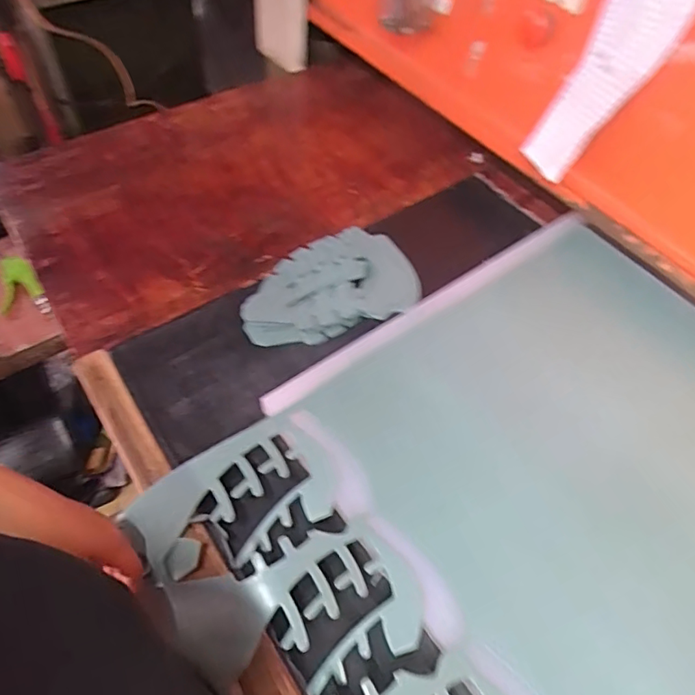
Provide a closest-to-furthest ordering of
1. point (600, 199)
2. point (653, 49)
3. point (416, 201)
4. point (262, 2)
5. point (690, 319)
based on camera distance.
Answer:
point (653, 49), point (600, 199), point (690, 319), point (416, 201), point (262, 2)

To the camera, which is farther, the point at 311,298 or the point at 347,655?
the point at 311,298

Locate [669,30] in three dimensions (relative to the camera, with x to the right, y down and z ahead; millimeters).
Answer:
(310, -305, 499)

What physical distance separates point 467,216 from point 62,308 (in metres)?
0.571

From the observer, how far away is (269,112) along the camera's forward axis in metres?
0.887

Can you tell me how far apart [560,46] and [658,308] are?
33.8 cm

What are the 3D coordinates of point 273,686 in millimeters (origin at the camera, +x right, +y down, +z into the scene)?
(-57, 261, 400)

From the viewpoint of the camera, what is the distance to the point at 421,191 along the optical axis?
0.788m

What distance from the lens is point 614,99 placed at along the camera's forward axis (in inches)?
21.61

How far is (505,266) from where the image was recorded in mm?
658

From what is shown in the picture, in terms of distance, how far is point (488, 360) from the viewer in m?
0.624

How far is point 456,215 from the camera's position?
2.555 feet

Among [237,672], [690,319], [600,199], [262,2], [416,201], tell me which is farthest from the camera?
[262,2]

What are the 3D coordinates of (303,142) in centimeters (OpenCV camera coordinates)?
(-7.3, -33.7, 85.5)

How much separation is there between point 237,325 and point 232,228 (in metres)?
0.158

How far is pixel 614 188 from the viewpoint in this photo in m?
0.578

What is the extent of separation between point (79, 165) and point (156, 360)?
0.376 meters

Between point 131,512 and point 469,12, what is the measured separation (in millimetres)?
727

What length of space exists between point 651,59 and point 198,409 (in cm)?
58.1

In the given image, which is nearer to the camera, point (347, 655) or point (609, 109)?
point (347, 655)

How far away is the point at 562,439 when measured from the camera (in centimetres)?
63.3

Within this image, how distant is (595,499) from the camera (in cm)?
62.0
